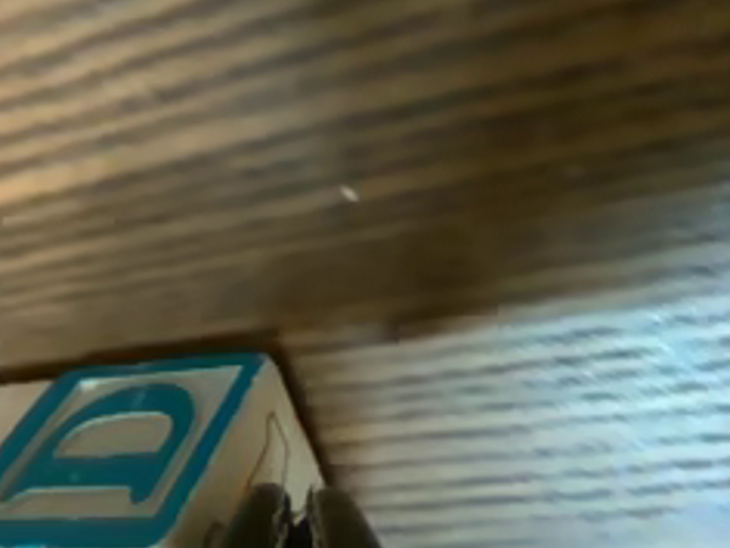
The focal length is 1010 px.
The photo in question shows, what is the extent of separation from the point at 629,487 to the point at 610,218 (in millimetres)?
33

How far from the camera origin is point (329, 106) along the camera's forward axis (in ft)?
0.330

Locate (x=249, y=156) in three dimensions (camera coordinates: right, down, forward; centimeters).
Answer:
(-1.2, -1.3, 10.6)

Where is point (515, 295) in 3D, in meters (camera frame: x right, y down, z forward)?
(0.015, 0.002, 0.105)

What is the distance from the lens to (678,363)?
0.342 feet

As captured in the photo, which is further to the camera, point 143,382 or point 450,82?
point 143,382

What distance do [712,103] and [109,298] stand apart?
0.072 meters

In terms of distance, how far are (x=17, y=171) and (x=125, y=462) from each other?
37 millimetres

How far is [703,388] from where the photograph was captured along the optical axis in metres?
0.105

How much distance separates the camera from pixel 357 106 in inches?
3.92

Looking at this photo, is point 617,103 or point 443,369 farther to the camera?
point 443,369

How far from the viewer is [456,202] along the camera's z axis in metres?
0.102

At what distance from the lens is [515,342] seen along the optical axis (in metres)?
0.108

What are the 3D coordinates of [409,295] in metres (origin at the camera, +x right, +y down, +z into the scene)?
(0.005, 0.002, 0.109)

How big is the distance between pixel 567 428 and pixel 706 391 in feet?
0.050

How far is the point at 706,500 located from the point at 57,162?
8.0 cm

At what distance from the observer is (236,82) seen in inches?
4.01

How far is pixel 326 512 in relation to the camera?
8.7 cm

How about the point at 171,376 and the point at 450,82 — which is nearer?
the point at 450,82

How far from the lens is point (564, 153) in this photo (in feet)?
0.315
